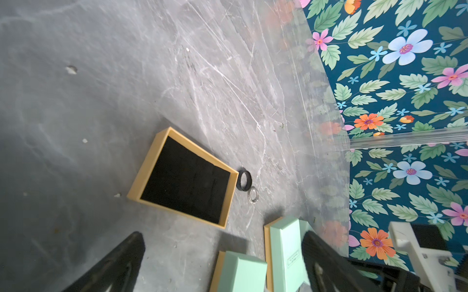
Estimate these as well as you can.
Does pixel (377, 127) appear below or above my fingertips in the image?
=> above
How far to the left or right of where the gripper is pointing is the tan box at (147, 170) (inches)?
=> left by 2.0 inches
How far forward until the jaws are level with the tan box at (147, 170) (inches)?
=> 0.9 inches
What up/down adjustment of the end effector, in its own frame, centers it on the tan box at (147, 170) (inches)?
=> up by 1.1 inches
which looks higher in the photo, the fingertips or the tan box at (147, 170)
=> the tan box at (147, 170)
